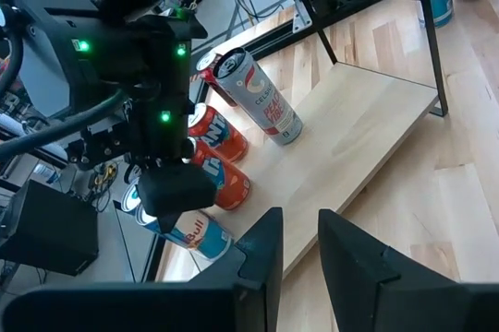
When laying out callouts, which side of the tall can near (243, 78), left or right, is nearer the gripper?
(a) right
(b) left
Answer: (a)
In a left-right flipped copy of this image, is the gripper to the left or right of the red can near (212, 129)?
(a) left
(b) right
Answer: (a)
